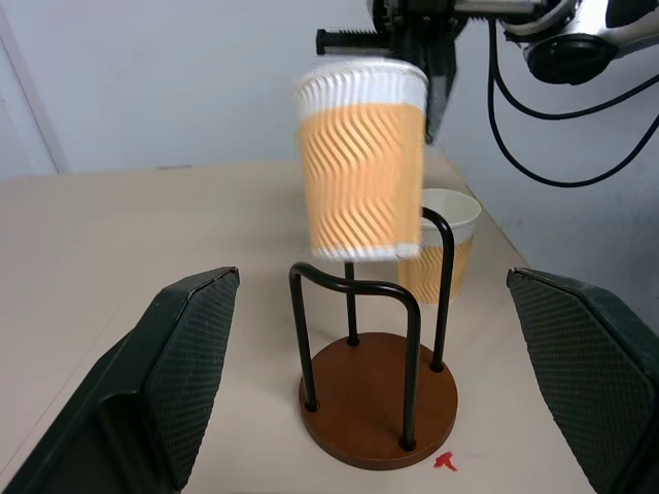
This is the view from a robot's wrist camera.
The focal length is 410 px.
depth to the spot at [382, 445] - 23.7 cm
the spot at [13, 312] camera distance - 39.1 cm
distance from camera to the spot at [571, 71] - 33.9 cm
